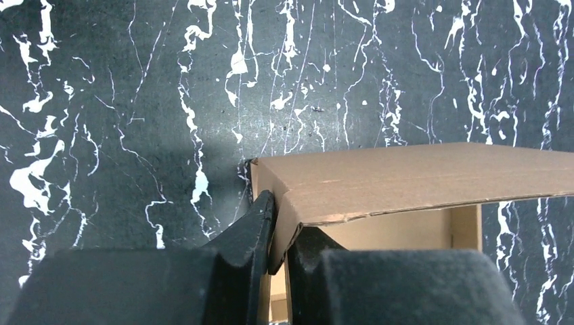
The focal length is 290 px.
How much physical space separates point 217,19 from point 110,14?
0.271 ft

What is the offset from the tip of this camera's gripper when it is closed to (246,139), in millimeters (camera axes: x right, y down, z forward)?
(-29, -40, 106)

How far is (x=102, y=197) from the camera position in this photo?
0.765ft

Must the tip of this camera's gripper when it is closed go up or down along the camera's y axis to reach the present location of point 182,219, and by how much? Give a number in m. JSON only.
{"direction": "down", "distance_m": 0.028}

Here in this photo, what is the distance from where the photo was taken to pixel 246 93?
25.3 centimetres

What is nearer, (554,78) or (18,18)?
(18,18)

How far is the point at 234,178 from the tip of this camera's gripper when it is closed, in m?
0.113

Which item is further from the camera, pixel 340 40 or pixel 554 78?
pixel 554 78

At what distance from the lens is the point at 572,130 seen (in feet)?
1.096

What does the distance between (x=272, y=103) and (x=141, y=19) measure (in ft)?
0.409

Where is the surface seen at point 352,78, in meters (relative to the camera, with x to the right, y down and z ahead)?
(0.067, -0.082, 0.274)

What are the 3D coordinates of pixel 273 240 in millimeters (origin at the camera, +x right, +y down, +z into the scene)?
(-3, 29, 112)

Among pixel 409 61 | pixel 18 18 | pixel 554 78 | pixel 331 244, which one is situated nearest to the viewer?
pixel 331 244

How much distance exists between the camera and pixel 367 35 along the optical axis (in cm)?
27.5

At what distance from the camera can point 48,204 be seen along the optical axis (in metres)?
0.225

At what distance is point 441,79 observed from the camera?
29.4 cm

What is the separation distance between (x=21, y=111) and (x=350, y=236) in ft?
0.920

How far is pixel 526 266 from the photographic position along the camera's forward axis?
330mm

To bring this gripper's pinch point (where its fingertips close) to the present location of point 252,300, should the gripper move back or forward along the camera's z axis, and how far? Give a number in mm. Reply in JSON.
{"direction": "back", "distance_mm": 87}

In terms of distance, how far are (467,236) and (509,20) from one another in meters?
0.234

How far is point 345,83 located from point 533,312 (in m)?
0.346

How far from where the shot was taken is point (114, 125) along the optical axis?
232 mm

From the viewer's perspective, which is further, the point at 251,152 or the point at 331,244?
the point at 251,152

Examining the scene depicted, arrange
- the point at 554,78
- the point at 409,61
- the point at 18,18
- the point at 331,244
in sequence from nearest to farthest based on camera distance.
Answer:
the point at 331,244 → the point at 18,18 → the point at 409,61 → the point at 554,78

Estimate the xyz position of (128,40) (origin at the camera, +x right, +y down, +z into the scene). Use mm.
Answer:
(-123, -100, 231)

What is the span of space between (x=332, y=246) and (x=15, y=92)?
264 millimetres

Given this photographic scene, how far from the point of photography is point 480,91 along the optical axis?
1.000ft
